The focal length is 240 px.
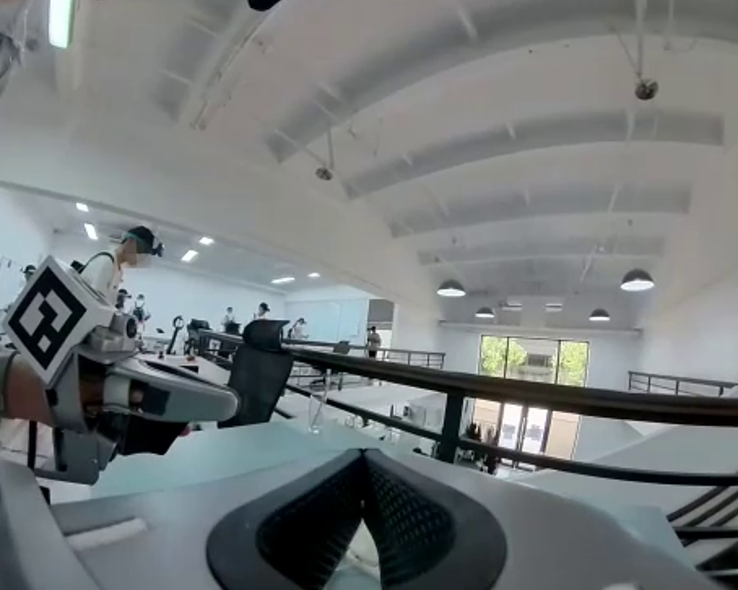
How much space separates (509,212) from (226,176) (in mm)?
4725

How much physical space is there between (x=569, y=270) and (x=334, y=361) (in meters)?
6.638

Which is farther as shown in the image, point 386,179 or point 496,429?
point 496,429

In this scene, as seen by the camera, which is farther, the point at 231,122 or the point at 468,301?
the point at 468,301

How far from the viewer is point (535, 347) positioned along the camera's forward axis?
648.7cm

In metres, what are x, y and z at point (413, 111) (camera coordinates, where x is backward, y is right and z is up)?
(-2.768, 0.563, 2.315)

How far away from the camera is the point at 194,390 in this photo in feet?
0.488

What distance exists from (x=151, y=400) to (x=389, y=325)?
618.0cm

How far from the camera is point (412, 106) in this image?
106.04 inches

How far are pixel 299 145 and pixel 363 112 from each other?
87.3cm

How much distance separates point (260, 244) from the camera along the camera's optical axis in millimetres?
3599

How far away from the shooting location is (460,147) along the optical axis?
3254 mm

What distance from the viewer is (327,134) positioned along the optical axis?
10.239 feet

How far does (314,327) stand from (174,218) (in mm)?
4397

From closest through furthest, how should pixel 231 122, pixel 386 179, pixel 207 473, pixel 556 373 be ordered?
1. pixel 207 473
2. pixel 231 122
3. pixel 386 179
4. pixel 556 373

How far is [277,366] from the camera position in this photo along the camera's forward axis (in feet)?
3.539

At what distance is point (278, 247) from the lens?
383.5cm

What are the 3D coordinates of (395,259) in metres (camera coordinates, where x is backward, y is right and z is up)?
(-6.045, 0.657, 0.884)

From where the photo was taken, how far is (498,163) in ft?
10.899

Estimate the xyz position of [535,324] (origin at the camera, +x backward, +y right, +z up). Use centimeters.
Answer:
(-602.2, 458.5, -68.7)

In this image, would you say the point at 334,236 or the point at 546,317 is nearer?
the point at 334,236

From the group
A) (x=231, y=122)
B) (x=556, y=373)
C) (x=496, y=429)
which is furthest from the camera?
(x=496, y=429)

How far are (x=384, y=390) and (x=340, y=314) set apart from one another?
88.71 inches
